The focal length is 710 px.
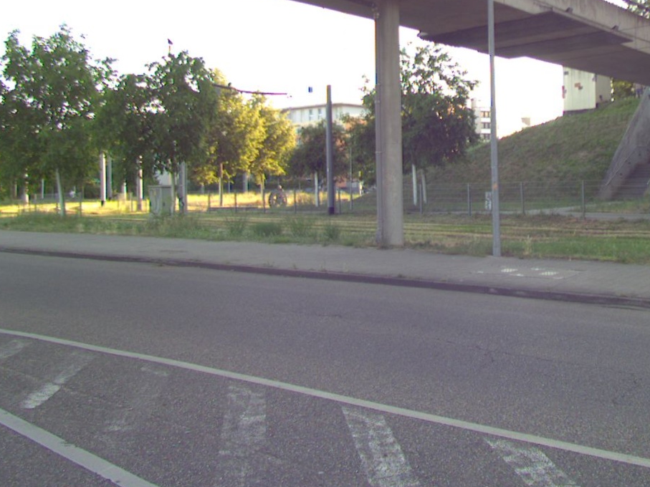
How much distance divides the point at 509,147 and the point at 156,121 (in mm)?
27197

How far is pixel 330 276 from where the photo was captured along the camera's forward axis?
502 inches

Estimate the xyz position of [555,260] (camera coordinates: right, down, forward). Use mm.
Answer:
(4362, 322, 13234)

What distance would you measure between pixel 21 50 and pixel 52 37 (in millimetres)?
1653

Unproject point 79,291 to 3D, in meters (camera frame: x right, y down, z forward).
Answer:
(-3.67, 0.69, 11.46)

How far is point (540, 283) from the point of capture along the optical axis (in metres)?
10.7

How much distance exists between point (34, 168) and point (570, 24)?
2221 cm

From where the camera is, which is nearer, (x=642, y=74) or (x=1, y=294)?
(x=1, y=294)

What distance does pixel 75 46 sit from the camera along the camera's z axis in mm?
30157

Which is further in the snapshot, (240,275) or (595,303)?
(240,275)

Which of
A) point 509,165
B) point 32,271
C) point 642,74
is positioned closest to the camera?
point 32,271

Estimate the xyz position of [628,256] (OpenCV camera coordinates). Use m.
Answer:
(5.49, 0.23, 12.47)

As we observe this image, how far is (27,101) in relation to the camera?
29411 millimetres

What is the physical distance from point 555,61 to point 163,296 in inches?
772

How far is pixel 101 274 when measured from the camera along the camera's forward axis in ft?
46.2

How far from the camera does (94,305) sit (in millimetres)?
10008

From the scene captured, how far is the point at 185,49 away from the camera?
949 inches

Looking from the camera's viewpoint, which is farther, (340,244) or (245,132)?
(245,132)

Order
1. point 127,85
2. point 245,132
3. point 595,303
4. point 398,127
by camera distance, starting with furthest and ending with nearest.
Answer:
point 245,132 → point 127,85 → point 398,127 → point 595,303

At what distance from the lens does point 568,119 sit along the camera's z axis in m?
44.8

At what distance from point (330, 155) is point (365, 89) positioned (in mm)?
4805

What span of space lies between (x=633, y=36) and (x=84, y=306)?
20.5 meters

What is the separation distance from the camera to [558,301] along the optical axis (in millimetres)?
9718
